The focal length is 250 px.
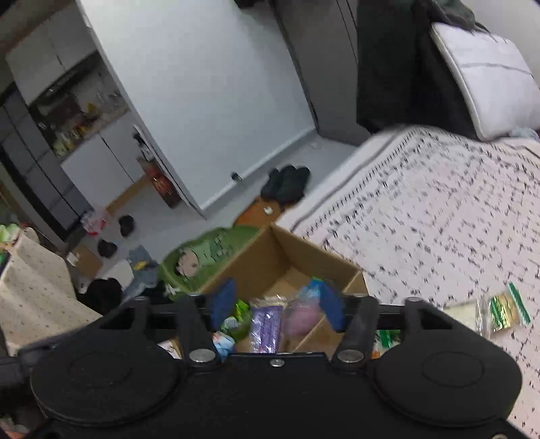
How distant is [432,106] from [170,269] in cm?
128.3

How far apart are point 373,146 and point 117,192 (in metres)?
2.361

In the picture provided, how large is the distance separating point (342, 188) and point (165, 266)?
43.70 inches

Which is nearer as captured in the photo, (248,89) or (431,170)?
(431,170)

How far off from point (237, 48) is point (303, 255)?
4.112 ft

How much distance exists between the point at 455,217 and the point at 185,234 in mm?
1334

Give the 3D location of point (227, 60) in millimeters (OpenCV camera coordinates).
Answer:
(-250, -836, 1100)

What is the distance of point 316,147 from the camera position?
1543 millimetres

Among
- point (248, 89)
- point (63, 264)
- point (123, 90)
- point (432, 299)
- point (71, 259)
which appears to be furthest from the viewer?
point (71, 259)

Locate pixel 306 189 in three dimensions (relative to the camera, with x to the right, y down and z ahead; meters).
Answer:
(0.159, -0.168, 1.291)

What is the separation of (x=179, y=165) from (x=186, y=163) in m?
0.039

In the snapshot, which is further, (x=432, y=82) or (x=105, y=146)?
(x=105, y=146)

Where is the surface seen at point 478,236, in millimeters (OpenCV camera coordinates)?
(295, 21, 279)

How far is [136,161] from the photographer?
207.7 cm

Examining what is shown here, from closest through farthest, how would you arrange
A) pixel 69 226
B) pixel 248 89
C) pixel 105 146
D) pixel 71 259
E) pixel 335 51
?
pixel 335 51
pixel 248 89
pixel 71 259
pixel 105 146
pixel 69 226

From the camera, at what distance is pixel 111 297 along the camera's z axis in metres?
1.095

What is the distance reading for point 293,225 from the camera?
440mm

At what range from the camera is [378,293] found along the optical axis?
30.3cm

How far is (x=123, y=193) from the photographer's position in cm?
211.4

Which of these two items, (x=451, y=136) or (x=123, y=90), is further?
(x=123, y=90)

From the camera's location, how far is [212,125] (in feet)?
3.991

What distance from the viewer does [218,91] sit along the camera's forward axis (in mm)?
1150

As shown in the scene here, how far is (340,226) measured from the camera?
0.404m
